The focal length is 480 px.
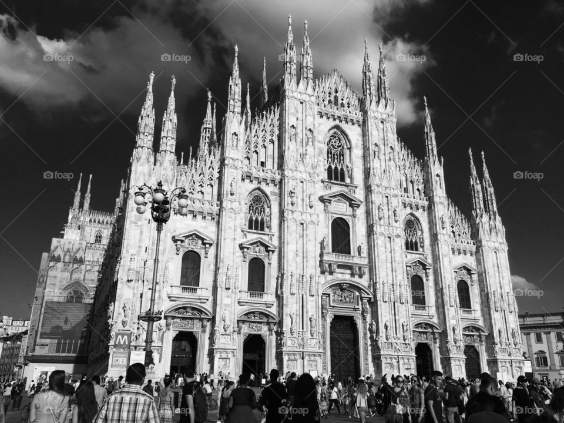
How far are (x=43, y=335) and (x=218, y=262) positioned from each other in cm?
3144

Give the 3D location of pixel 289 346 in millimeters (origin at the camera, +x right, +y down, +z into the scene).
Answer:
(489, 8308, 29344)

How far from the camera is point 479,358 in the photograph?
34844 millimetres

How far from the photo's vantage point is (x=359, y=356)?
32.2 metres

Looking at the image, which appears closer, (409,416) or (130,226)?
(409,416)

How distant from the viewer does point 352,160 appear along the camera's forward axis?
37.2m

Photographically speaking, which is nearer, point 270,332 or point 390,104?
point 270,332

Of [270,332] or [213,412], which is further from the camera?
[270,332]

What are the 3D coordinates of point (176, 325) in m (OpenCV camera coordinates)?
(-6.17, 6.65, 27.84)

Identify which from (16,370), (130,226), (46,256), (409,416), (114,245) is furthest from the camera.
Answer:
(16,370)

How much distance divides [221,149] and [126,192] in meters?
7.06

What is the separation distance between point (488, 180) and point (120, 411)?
3996cm

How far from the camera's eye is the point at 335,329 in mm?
32562

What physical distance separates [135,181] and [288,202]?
10106 mm

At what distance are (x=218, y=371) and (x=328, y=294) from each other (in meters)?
9.21

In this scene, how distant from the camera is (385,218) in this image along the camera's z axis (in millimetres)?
35312

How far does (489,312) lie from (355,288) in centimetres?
1082

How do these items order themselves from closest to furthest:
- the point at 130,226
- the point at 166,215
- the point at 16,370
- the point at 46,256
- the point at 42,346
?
1. the point at 166,215
2. the point at 130,226
3. the point at 42,346
4. the point at 46,256
5. the point at 16,370

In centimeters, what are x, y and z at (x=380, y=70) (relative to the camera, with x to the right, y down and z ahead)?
(841, -1207, 4069)

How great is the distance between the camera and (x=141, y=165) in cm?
2950

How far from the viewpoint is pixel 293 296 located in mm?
30547

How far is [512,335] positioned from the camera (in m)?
35.4

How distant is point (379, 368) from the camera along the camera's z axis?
3141cm
